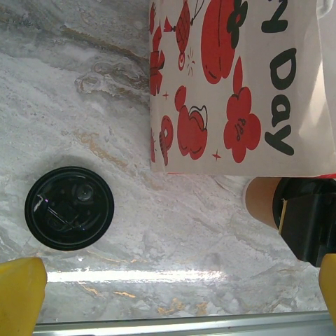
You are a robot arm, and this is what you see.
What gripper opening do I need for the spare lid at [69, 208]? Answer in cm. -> approximately 9.0 cm
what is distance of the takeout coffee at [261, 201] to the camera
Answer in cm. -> approximately 34.1 cm
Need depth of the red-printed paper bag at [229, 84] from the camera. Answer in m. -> approximately 0.153 m
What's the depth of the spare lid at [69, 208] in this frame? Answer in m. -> approximately 0.306 m
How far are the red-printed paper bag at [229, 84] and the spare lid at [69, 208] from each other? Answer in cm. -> approximately 23.3 cm
